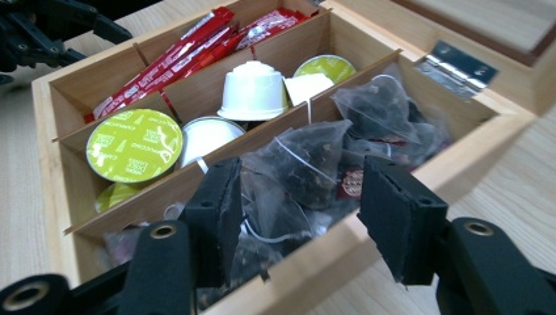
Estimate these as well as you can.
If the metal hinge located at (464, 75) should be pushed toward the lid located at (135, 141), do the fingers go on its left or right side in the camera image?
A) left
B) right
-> B)
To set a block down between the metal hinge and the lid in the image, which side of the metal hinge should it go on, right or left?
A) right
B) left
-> B)
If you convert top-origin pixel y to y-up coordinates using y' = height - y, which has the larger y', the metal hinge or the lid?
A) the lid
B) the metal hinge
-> B)
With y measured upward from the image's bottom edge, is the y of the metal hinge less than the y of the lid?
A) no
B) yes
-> A)
